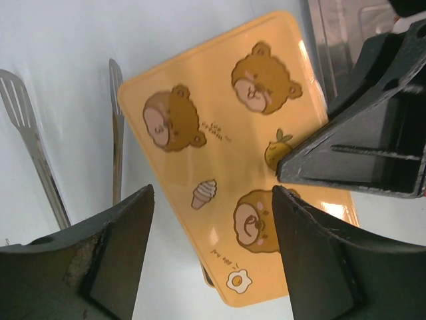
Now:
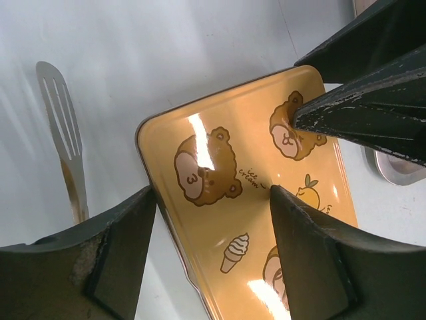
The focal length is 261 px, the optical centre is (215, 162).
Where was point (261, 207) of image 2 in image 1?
[227, 158]
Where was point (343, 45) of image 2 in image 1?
moved
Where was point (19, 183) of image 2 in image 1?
[88, 134]
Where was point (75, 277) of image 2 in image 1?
on the gripper
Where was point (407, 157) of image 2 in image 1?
moved
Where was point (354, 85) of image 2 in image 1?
moved
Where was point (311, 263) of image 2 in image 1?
on the gripper
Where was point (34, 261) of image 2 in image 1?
on the gripper
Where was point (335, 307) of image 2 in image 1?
on the gripper
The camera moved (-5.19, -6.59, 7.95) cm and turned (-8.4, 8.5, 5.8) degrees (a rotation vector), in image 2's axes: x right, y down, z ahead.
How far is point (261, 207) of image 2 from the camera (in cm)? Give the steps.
Match in image 1: (227, 158)
Lens distortion: small
Without the rotation = (227, 158) rotated by (8.4, -8.5, -5.8) degrees = (186, 120)
Disparity in y = 120 − 207 = -87 px
Pixels from centre = 120 − 162 = -42 px
Depth = (focal length × move down − pixels from centre × move ahead) ÷ disparity = (261 × (-6.59) − (-42) × 7.95) ÷ (-87) = (-1719.99 − (-333.9)) ÷ (-87) = -1386.09 ÷ (-87) = 15.9 cm
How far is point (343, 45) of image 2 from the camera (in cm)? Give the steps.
Match in image 1: it moved, so can't triangulate
Depth by eye ≈ 15.9 cm
